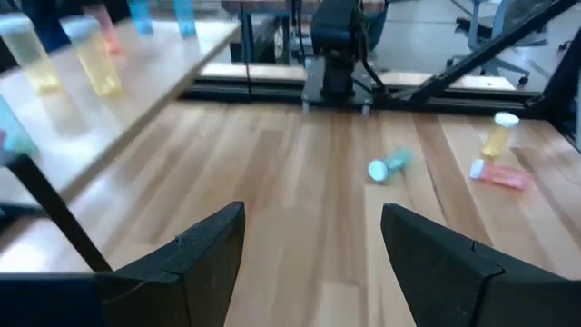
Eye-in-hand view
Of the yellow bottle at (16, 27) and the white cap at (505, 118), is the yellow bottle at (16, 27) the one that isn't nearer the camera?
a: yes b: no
b: no
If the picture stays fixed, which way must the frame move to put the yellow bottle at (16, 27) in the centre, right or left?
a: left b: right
a: left
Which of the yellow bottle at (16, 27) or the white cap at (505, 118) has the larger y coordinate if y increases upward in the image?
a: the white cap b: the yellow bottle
b: the yellow bottle
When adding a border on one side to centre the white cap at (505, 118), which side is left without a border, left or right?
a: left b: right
a: left
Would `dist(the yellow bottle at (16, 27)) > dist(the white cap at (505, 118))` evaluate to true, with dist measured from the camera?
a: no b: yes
a: no
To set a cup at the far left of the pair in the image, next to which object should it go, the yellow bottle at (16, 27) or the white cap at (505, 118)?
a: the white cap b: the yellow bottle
b: the yellow bottle
